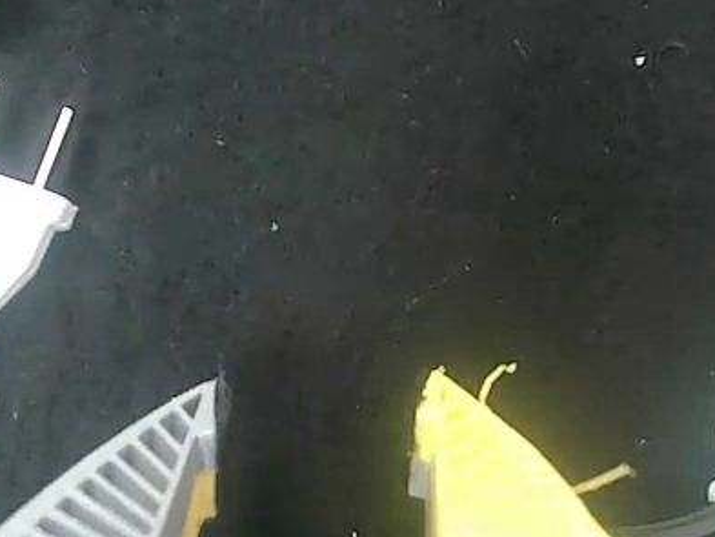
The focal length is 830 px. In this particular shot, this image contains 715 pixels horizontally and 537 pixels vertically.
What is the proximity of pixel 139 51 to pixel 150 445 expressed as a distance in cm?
7.6

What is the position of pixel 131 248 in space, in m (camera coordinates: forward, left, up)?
(0.145, 0.040, 0.004)

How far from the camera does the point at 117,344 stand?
0.467 feet

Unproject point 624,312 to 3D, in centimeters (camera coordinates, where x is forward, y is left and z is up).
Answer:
(16.7, -5.3, -0.9)

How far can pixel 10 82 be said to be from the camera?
0.145 meters

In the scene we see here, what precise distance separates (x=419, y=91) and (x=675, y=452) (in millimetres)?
86

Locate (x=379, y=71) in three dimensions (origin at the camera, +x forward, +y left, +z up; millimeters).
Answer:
(163, -4, 38)

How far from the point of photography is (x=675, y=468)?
0.538ft

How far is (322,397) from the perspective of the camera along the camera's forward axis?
0.491ft

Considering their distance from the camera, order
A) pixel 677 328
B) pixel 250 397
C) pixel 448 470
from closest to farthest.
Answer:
pixel 448 470 < pixel 250 397 < pixel 677 328

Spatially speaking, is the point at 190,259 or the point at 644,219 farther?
the point at 644,219

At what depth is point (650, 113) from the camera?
17.6 cm

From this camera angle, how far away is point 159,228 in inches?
5.79

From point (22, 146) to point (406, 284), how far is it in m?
0.074

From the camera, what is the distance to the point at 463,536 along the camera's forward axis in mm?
93

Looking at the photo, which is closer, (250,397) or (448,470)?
(448,470)

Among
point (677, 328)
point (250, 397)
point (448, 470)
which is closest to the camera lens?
point (448, 470)

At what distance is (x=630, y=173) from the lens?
17.3cm

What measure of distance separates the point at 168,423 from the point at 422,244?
6.4cm

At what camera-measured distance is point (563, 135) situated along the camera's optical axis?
0.170 metres

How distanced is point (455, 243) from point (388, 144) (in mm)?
23

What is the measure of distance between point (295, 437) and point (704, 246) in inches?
3.64

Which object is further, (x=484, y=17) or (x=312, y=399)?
(x=484, y=17)
